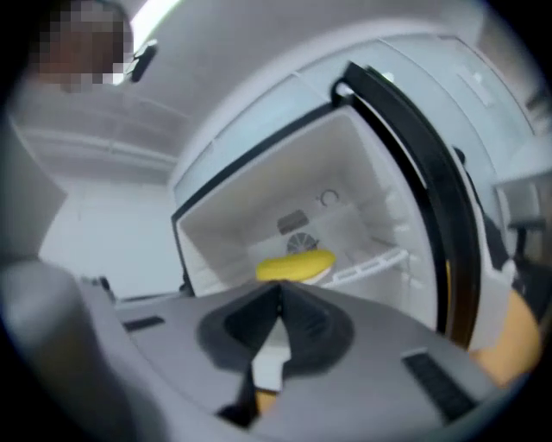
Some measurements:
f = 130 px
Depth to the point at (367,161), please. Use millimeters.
141 mm

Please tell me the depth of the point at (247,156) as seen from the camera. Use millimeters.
173 mm

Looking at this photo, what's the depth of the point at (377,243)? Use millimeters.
230 mm

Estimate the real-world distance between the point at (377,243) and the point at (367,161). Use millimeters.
180 mm

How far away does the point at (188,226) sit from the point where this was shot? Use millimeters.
257 mm

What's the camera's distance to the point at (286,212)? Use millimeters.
367 mm

